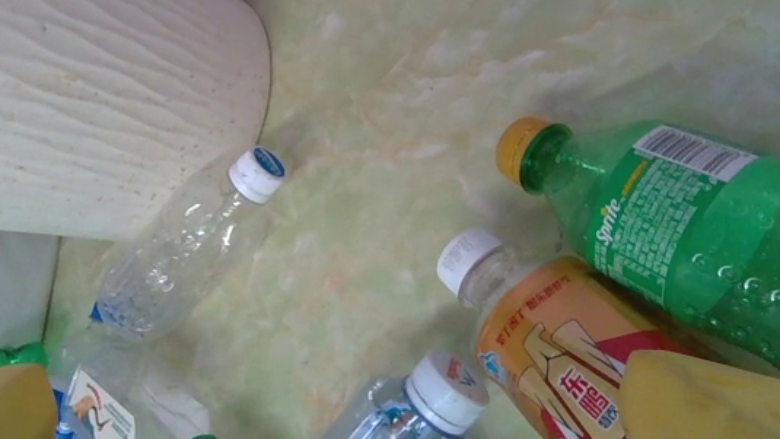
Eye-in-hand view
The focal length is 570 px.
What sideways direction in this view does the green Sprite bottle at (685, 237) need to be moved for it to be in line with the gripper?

left

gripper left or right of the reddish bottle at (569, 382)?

left

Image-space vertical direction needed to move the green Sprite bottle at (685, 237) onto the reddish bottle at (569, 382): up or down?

down

